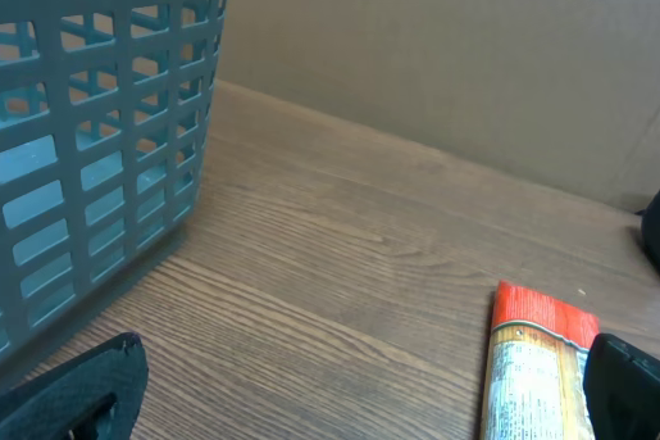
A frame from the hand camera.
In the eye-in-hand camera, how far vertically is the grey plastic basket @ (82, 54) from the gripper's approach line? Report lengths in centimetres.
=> up by 6
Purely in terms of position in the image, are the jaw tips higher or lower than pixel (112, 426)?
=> Higher
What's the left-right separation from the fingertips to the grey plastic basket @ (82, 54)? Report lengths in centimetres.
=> left by 11
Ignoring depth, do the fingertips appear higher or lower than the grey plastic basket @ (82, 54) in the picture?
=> Lower
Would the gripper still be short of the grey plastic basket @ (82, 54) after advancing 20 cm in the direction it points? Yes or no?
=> No
